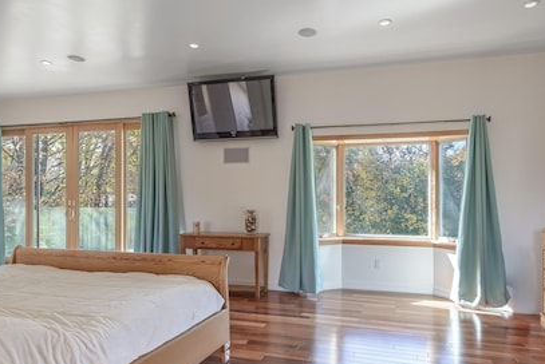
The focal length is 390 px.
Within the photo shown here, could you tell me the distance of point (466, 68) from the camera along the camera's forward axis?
414cm

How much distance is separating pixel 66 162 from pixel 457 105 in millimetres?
5226

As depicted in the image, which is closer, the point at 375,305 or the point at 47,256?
the point at 47,256

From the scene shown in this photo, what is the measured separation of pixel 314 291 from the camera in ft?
14.4

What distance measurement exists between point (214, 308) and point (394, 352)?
1.39m

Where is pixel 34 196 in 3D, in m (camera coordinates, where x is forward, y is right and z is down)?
(5.82, -3.52, 0.22)

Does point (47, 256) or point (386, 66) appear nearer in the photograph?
point (47, 256)

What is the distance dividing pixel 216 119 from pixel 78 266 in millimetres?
2453

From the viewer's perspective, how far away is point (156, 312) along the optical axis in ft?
6.71

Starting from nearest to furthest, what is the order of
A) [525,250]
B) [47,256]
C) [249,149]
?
[47,256]
[525,250]
[249,149]

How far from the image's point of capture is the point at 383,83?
14.5ft

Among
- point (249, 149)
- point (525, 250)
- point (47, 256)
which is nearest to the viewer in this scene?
point (47, 256)

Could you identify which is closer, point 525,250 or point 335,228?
point 525,250

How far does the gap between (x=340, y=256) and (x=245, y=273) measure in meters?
1.23

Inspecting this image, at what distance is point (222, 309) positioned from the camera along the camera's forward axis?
270 cm

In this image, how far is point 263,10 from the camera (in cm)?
313

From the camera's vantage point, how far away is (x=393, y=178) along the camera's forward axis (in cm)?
486

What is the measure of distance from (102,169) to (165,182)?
3.80 feet

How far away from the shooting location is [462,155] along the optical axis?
14.6 feet

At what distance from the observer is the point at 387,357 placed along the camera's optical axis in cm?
273

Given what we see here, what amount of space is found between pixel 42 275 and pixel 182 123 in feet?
9.22

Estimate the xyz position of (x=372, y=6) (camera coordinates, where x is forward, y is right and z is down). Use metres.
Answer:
(3.02, 0.78, -1.35)

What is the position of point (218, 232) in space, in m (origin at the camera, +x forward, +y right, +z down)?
(4.86, -0.67, 0.64)
